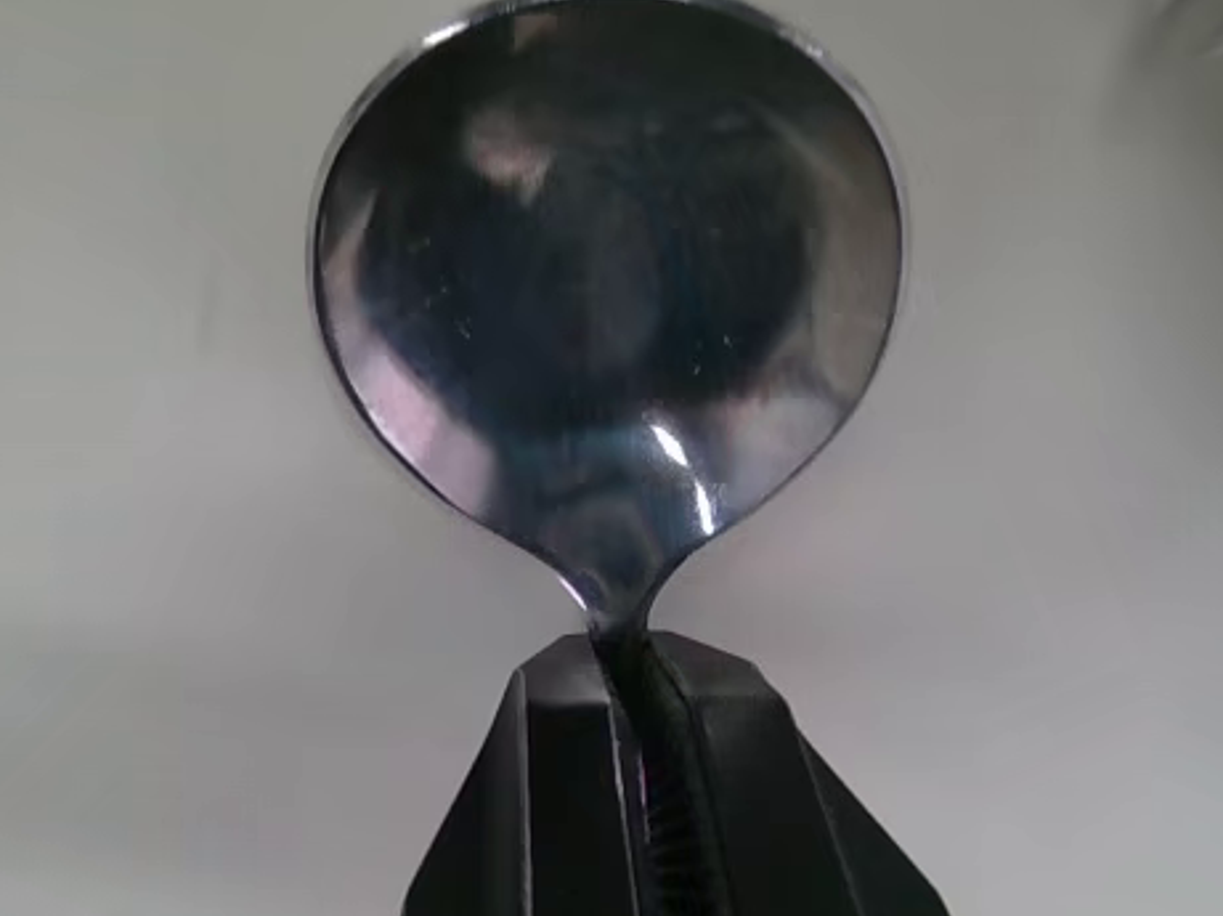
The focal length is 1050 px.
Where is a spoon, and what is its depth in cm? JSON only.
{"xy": [611, 285], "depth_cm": 8.7}
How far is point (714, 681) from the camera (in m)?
0.078
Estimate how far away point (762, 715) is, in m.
0.074
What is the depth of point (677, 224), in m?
0.086
